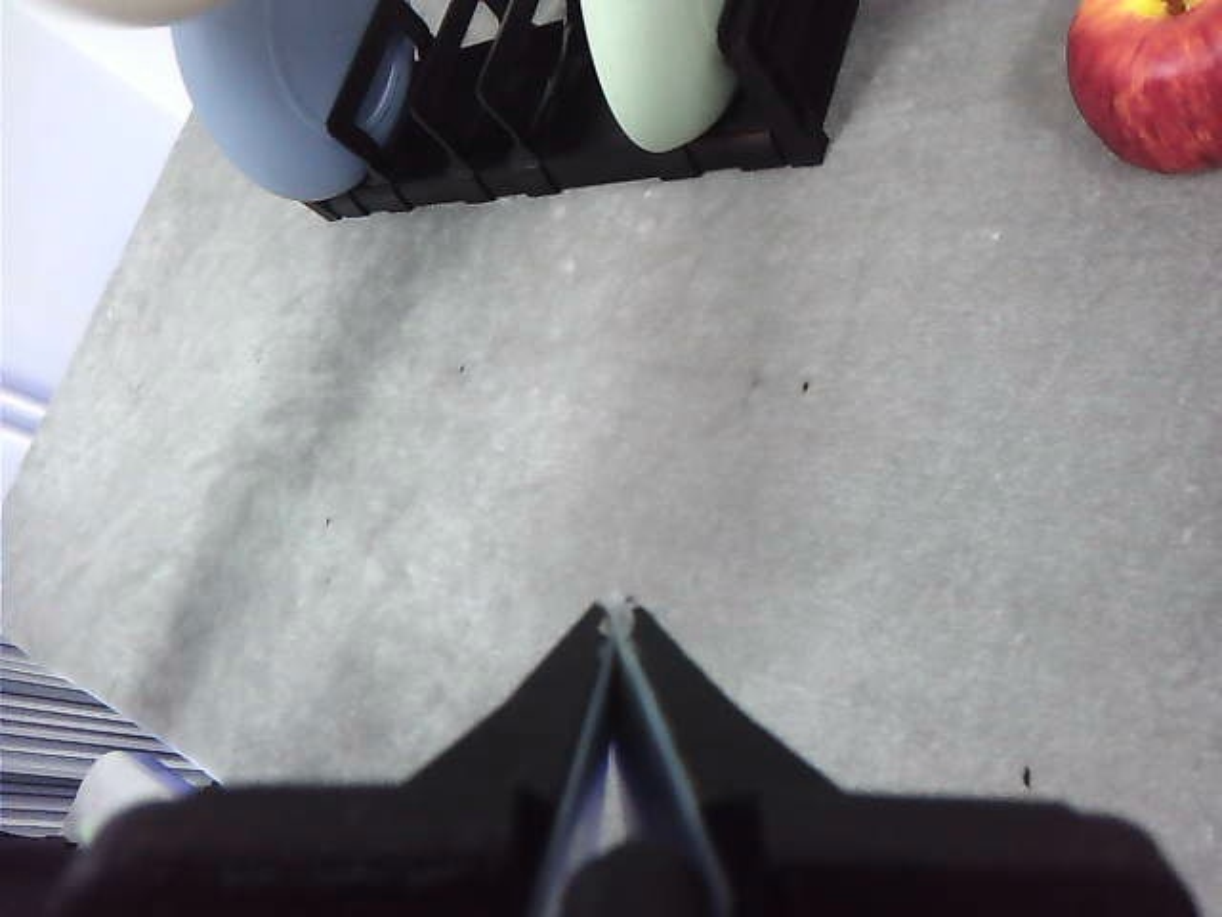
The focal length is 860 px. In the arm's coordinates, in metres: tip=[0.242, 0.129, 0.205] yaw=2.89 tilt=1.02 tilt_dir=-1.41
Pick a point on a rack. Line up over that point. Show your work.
Rack: at (506, 115)
Going straight down, the gripper lands at: (952, 797)
Error right in the picture ≈ -0.150 m
Error up in the picture ≈ 0.342 m
Picture right, in the arm's axes = (cos(yaw), sin(yaw)) = (cos(2.89), sin(2.89)) = (-0.969, 0.249)
Picture up, in the arm's axes = (-sin(yaw), cos(yaw)) = (-0.249, -0.969)
Move = error right * picture right + error up * picture up = -0.150 * (-0.969, 0.249) + 0.342 * (-0.249, -0.969) = (0.060, -0.369) m
Goal = tip + move = (0.242, 0.129) + (0.060, -0.369) = (0.302, -0.240) m
Distance to move = sqrt(0.060^2 + (-0.369)^2) = 0.374 m
Already lined up (within 0.02 m)? 0.374 >= 0.02, so no
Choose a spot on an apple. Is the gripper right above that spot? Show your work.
Apple: at (1142, 56)
Going straight down, the gripper lands at: (952, 797)
Error right in the picture ≈ 0.112 m
Error up in the picture ≈ 0.195 m
Picture right, in the arm's axes = (cos(yaw), sin(yaw)) = (cos(2.89), sin(2.89)) = (-0.969, 0.249)
Picture up, in the arm's axes = (-sin(yaw), cos(yaw)) = (-0.249, -0.969)
Move = error right * picture right + error up * picture up = 0.112 * (-0.969, 0.249) + 0.195 * (-0.249, -0.969) = (-0.157, -0.161) m
Goal = tip + move = (0.242, 0.129) + (-0.157, -0.161) = (0.085, -0.032) m
Distance to move = sqrt((-0.157)^2 + (-0.161)^2) = 0.225 m
Lined up (within 0.02 m)? 0.225 >= 0.02, so no
